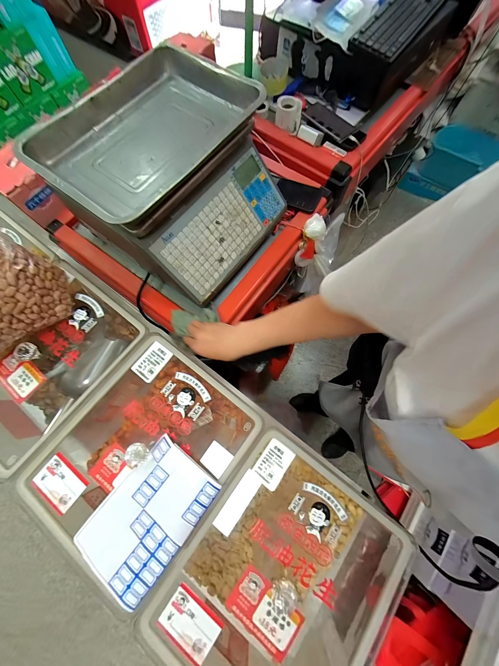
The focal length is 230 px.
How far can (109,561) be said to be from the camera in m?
0.294

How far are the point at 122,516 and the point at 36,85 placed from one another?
233.4cm

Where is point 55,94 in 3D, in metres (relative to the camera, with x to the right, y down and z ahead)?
(-1.234, -1.512, 1.463)

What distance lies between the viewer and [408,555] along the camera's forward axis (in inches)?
12.00

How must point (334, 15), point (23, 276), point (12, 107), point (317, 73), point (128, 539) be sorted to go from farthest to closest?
point (12, 107) → point (317, 73) → point (334, 15) → point (23, 276) → point (128, 539)

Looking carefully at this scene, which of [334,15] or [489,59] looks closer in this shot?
[334,15]

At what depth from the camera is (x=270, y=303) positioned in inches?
29.56

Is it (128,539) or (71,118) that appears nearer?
(128,539)

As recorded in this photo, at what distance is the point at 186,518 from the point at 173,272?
1.272 feet

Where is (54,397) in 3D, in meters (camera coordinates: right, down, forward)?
(-0.406, 0.133, 0.479)

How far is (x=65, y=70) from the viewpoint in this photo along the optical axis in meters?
1.436

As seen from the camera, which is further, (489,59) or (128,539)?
(489,59)

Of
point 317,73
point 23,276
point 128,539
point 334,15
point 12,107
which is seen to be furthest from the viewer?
point 12,107

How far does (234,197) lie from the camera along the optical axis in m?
0.471

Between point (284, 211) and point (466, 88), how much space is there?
1186 mm

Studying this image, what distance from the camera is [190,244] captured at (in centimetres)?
44.1

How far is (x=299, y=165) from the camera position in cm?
63.5

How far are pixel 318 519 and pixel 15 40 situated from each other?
245.8cm

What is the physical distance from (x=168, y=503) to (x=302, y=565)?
192 millimetres

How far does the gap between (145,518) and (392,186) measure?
160.9cm

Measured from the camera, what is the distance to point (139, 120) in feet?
1.490

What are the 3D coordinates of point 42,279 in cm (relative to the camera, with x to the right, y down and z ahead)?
(-33.1, -8.6, 36.7)

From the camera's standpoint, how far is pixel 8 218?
480 mm
